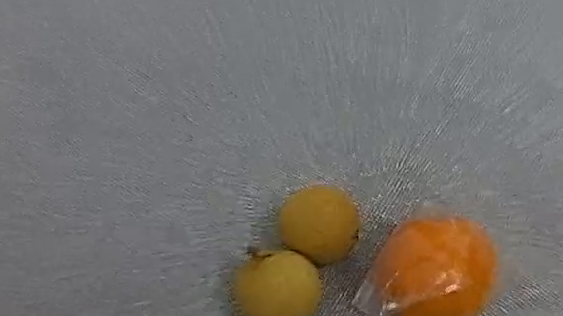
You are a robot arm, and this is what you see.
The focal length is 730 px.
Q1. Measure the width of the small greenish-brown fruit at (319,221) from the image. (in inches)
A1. about 1.0 inches

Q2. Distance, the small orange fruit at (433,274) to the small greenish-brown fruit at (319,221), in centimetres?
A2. about 4.0 centimetres

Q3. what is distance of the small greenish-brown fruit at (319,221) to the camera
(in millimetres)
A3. about 223 millimetres

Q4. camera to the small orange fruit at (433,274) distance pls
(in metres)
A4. about 0.207 metres

